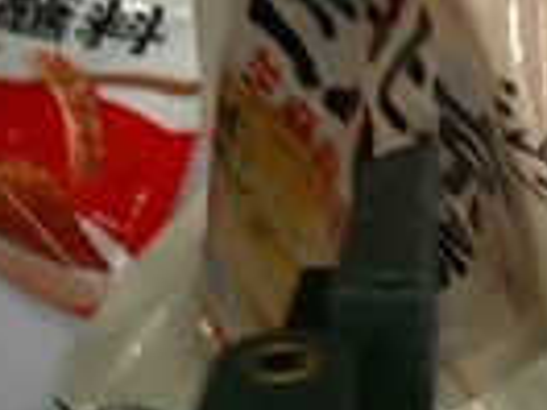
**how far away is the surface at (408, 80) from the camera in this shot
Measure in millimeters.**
Roughly 117 millimeters.

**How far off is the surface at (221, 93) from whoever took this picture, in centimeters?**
Estimated at 15.8 centimeters.

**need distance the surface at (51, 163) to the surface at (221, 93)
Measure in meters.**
0.120 meters or so.

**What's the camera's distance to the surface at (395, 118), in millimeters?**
Estimated at 123 millimeters.

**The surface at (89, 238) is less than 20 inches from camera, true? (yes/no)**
yes

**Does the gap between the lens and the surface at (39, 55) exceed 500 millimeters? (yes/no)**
no

